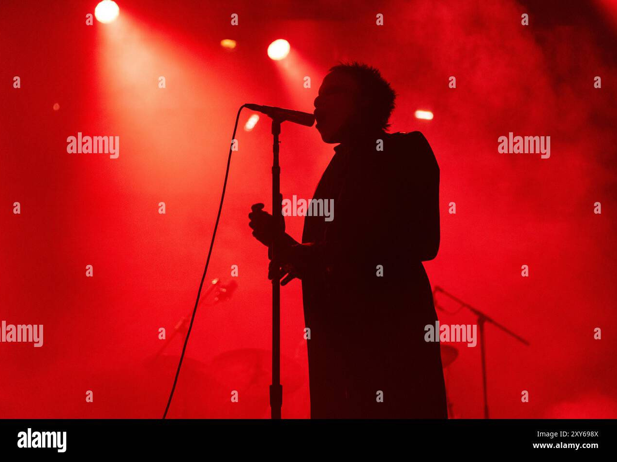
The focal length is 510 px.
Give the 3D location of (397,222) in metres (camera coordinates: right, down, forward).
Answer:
(0.28, -0.03, 1.59)

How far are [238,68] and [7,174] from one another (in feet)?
6.25

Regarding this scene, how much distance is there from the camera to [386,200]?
1.61 m

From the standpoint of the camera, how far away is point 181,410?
12.0ft

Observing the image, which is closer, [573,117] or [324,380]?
[324,380]

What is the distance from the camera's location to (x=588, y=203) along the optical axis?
153 inches

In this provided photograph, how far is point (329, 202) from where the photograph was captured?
1780mm

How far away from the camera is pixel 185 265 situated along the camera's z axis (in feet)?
12.9

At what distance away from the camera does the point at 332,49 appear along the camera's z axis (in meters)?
3.94

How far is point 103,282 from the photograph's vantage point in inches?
151

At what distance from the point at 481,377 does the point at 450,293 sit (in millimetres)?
667

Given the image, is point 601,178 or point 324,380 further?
point 601,178

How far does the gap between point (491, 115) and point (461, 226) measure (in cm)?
88

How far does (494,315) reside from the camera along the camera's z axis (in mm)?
3836

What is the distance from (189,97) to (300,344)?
211cm

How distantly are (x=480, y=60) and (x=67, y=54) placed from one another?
3.14 m

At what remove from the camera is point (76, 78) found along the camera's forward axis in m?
3.86

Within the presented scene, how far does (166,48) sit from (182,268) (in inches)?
67.3

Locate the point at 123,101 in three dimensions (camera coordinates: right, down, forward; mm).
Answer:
(-1433, -1005, 3920)

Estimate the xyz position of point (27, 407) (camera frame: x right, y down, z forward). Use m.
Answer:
(-2.05, 1.29, 3.71)
